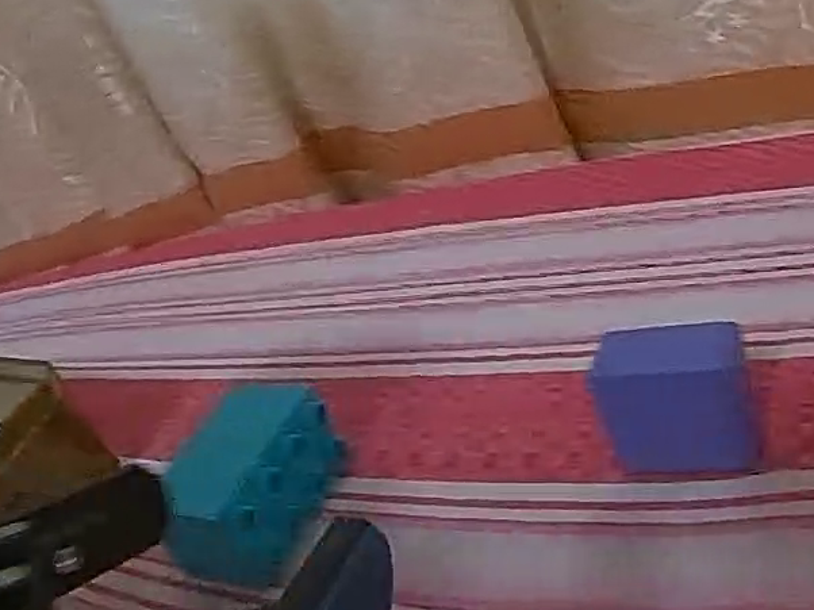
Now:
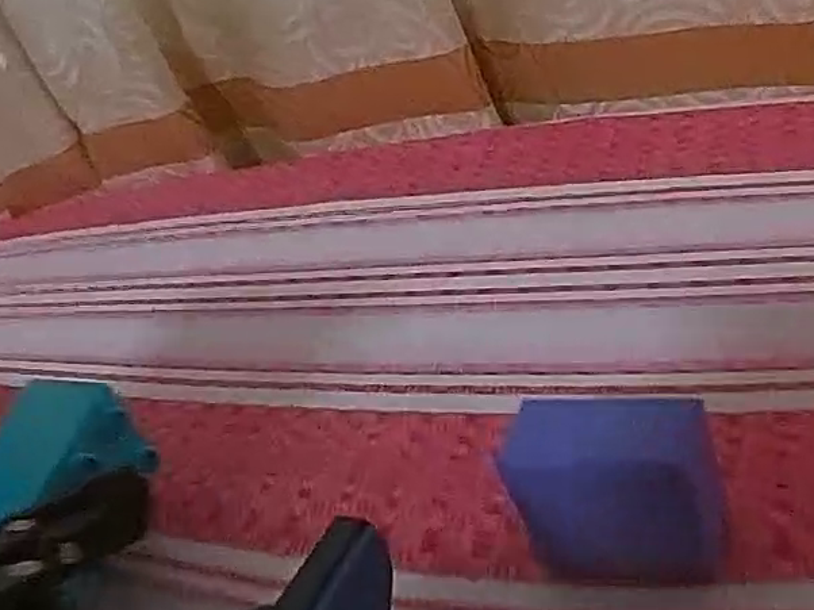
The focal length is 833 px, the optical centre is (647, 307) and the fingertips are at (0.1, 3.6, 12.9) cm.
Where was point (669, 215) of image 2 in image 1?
[731, 222]
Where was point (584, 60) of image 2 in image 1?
[649, 103]
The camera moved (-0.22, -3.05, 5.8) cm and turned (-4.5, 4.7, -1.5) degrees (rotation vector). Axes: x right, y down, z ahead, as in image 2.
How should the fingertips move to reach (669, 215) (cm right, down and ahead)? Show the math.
Same point in image 1: (731, 222)
Lens distortion: small
With the camera's turn undone = (731, 222) rotated by (4.5, -4.7, 1.5) degrees = (666, 157)
Parallax in y = 157 - 215 = -58 px
Pixels from centre = 157 - 307 = -150 px
Depth = (focal length · move down - pixels from centre · move ahead) / parallax = (833 · (-3.05) - (-150) · 5.8) / (-58) = (-2540.65 - (-870)) / (-58) = -1670.65 / (-58) = 28.8 cm
Right of the camera = (x - centre x) · depth / focal length = (669 - 647) · 28.8 / 833 = 0.8 cm
Down from the camera = (y - centre y) · depth / focal length = (215 - 307) · 28.8 / 833 = -3.2 cm
From the fingertips = (right, down, depth) - fingertips = (0.8, -3.2, 28.8) - (0.1, 3.6, 12.9) = (0.7, -6.8, 15.9) cm
Between the fingers? no
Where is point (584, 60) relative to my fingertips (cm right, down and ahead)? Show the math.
Same point in image 1: (649, 103)
Lens distortion: too large to triangulate
Estimated depth ≈ 35.4 cm
Right of the camera ≈ -2.7 cm
Down from the camera ≈ -10.9 cm
From the fingertips = (right, down, depth) - fingertips = (-2.7, -10.9, 35.4) - (0.1, 3.6, 12.9) = (-2.8, -14.5, 22.5) cm
Between the fingers? no
